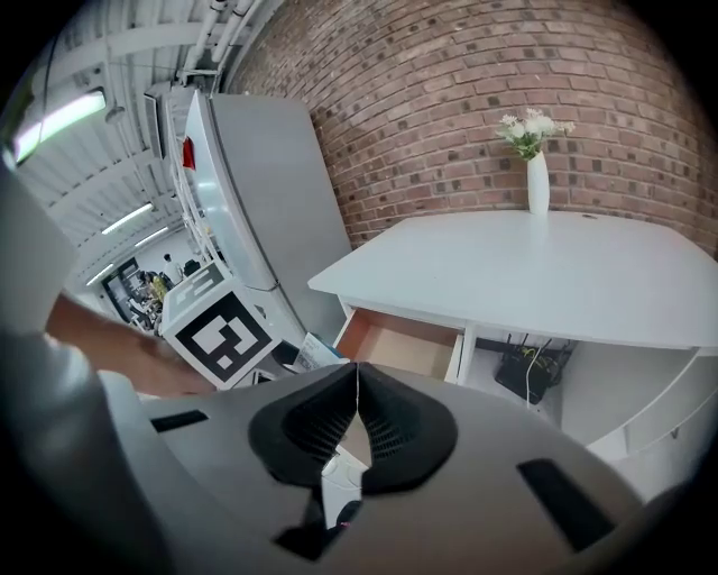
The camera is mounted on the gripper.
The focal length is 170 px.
Given point (352, 290) and point (311, 326), the farther one from the lens is point (311, 326).
From the viewpoint of this photo, point (268, 136) is 533 mm away.
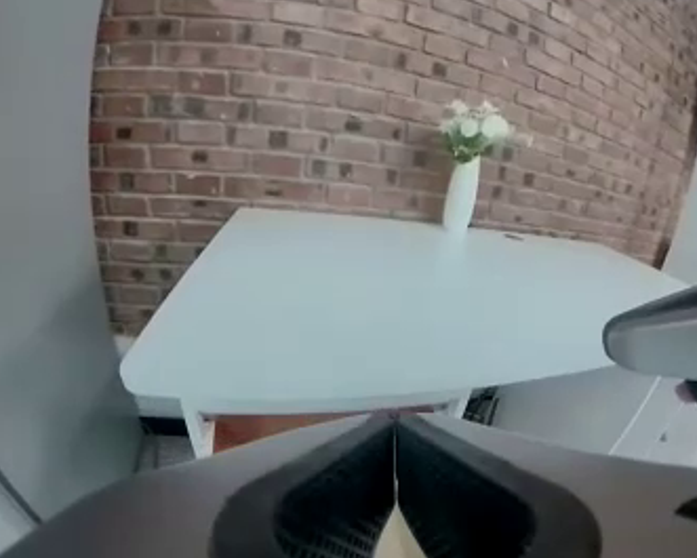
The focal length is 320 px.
Given point (319, 1) and point (636, 192), the farther one from the lens is point (636, 192).
From the viewpoint of this photo, point (158, 287) is 819 mm away.
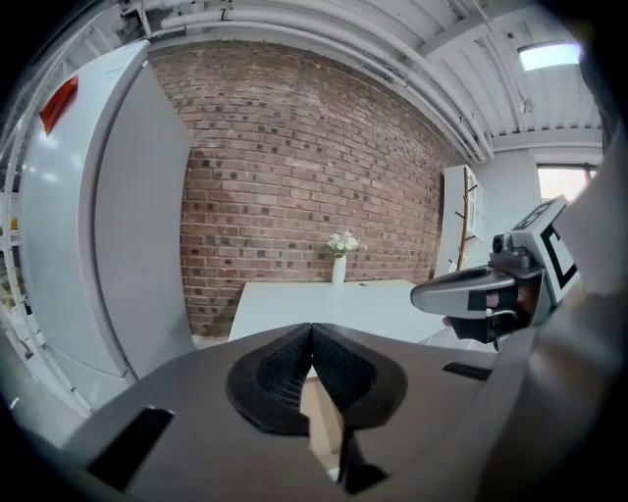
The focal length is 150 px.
Given point (394, 281) and point (202, 161), the farther one from the lens is point (394, 281).
From the viewpoint of this photo, point (260, 222) is 776 mm away.
